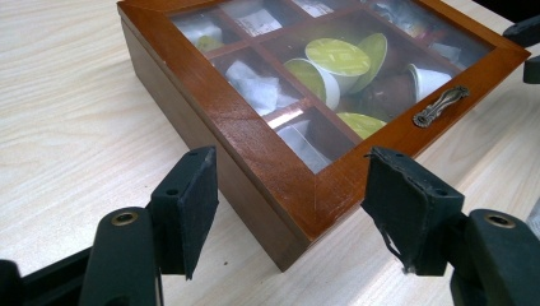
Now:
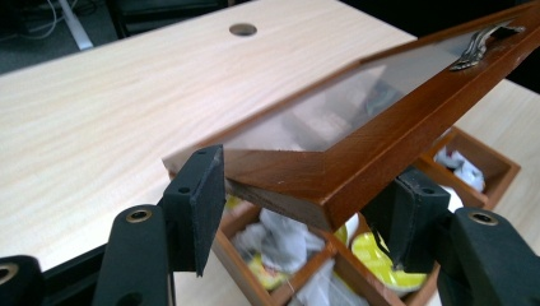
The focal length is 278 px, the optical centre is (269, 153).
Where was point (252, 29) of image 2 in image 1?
out of view
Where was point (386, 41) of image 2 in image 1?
out of view
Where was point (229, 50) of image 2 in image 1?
out of view
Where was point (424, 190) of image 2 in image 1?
on the gripper
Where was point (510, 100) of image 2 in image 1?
hidden
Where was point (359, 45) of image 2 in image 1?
out of view
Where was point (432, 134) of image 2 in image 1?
on the gripper
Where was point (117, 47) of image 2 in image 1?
out of view
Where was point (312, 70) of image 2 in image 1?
out of view
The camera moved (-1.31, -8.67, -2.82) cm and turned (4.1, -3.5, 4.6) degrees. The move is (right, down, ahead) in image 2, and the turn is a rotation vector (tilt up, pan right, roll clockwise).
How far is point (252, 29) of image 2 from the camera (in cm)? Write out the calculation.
Match in image 1: out of view, so can't triangulate
Depth by eye: about 49.4 cm
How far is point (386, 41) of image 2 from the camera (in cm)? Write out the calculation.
Match in image 1: out of view, so can't triangulate
Depth by eye: about 49.5 cm
